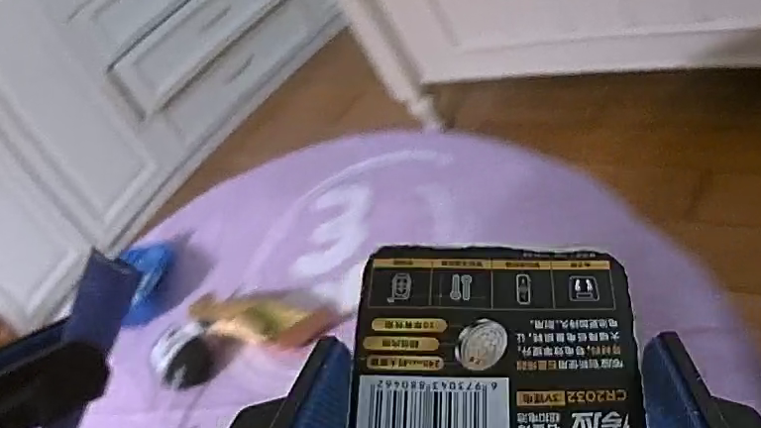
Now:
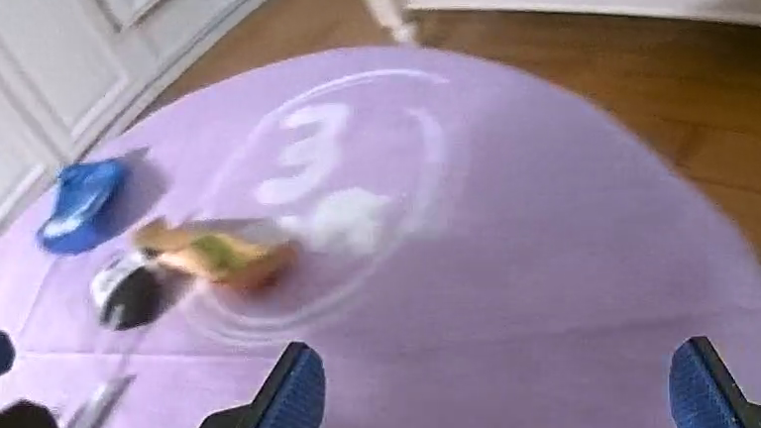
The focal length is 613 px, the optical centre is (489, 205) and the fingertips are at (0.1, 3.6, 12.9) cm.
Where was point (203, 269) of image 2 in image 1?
[252, 333]
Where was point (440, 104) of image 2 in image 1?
[449, 181]
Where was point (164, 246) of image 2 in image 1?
[218, 315]
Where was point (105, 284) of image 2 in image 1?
[165, 352]
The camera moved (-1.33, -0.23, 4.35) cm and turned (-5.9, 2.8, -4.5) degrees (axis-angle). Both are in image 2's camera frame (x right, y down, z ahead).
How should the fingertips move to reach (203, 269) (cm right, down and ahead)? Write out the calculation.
Match in image 1: (252, 333)
Lens distortion: too large to triangulate
Depth by eye: about 24.6 cm
Right of the camera: about -12.5 cm
Down from the camera: about 2.8 cm
Offset = (right, down, depth) - fingertips = (-12.5, 2.8, 24.6) - (0.1, 3.6, 12.9) = (-12.6, -0.8, 11.7) cm
Between the fingers? no
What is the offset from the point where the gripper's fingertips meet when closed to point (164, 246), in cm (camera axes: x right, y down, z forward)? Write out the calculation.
Match in image 1: (218, 315)
Lens distortion: too large to triangulate
Depth by eye: about 26.6 cm
Right of the camera: about -15.6 cm
Down from the camera: about 2.0 cm
Offset = (right, down, depth) - fingertips = (-15.6, 2.0, 26.6) - (0.1, 3.6, 12.9) = (-15.7, -1.6, 13.7) cm
Between the fingers? no
